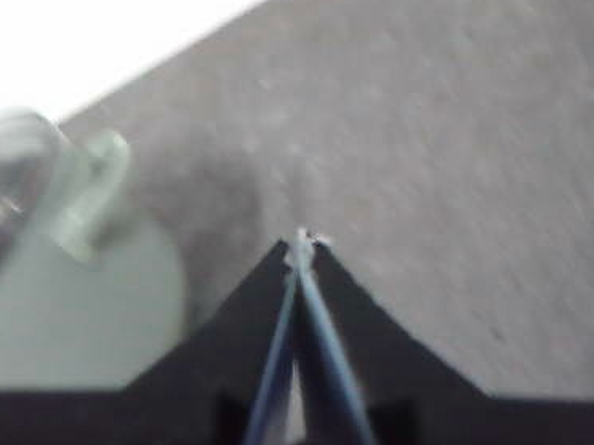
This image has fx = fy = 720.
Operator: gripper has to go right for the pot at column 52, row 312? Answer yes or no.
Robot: No
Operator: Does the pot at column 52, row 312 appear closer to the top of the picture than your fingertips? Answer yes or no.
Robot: No.
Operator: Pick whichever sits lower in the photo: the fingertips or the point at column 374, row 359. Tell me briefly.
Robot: In the photo, the point at column 374, row 359 appears lower than the fingertips.
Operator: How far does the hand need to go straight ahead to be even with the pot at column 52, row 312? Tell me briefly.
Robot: 6.5 inches forward.
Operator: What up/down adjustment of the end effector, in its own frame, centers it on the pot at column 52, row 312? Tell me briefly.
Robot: 5.3 inches down.
